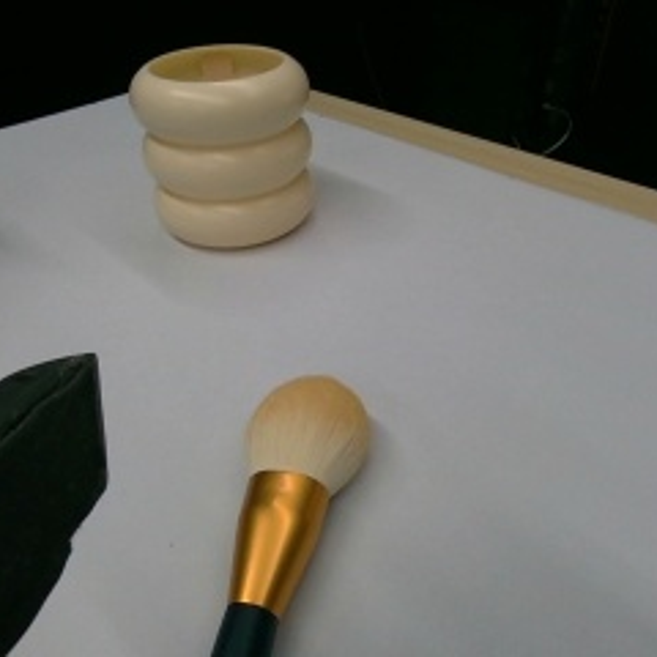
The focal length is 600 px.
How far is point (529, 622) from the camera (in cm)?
18.8
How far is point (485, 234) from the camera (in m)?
0.376
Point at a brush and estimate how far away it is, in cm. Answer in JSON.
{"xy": [307, 431], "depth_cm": 21.6}
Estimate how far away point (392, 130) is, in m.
0.578
